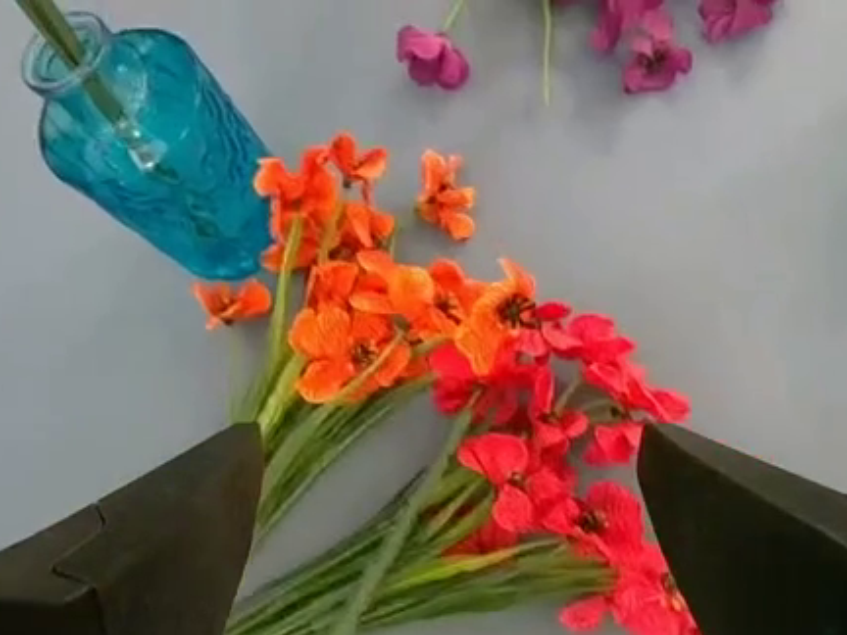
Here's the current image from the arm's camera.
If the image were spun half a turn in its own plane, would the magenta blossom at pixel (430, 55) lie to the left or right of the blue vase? Left
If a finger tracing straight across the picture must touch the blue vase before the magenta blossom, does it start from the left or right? Left
